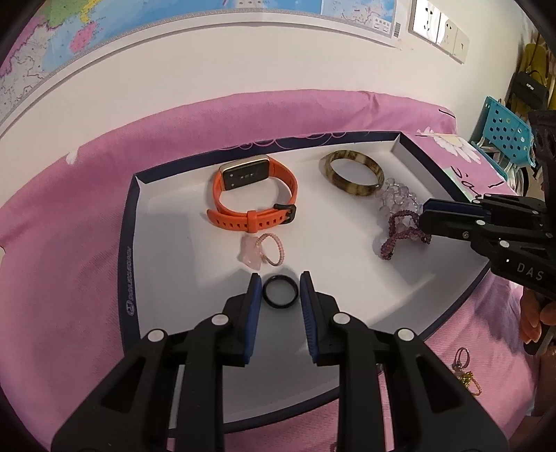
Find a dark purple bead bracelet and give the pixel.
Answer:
[400,236]

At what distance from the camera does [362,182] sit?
0.197 meters

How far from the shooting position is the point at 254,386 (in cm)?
9.3

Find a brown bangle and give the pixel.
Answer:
(353, 173)

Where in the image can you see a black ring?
(280, 290)

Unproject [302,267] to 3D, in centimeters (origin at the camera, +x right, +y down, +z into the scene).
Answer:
(1.5, 2.9, 14.1)

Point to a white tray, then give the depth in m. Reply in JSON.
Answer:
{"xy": [167, 223], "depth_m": 0.154}

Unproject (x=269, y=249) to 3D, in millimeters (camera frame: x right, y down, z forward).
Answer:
(-7, 18, 148)

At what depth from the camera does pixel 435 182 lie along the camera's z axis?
7.59 inches

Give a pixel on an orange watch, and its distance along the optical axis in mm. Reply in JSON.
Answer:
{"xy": [254, 195], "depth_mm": 177}

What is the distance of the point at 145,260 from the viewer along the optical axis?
0.132 meters

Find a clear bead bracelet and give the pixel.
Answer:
(396,196)

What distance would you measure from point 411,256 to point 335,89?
254 mm

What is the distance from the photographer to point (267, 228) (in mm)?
155

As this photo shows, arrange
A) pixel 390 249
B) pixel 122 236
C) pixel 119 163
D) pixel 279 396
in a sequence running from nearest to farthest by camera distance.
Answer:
1. pixel 279 396
2. pixel 122 236
3. pixel 390 249
4. pixel 119 163

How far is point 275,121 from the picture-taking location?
0.248 metres

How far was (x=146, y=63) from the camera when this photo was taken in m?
0.146

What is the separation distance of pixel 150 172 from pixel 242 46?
17.4cm

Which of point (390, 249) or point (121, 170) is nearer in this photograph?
point (390, 249)

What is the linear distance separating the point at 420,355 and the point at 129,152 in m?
0.294

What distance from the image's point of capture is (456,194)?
0.170 m
